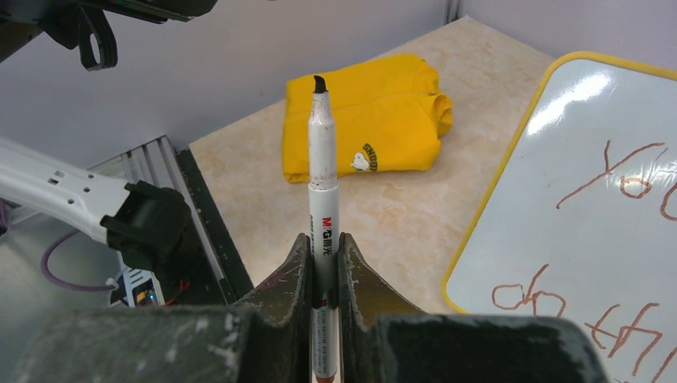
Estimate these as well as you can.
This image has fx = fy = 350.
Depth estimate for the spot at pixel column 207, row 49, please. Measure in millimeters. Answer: About 616 millimeters.
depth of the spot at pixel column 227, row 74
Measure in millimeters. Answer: About 664 millimeters.
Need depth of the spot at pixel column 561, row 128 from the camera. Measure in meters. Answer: About 0.297 meters.
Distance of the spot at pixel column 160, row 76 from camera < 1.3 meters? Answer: Yes.
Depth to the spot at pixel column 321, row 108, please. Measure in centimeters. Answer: About 10.0 centimeters.
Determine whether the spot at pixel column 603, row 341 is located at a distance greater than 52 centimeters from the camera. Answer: No.
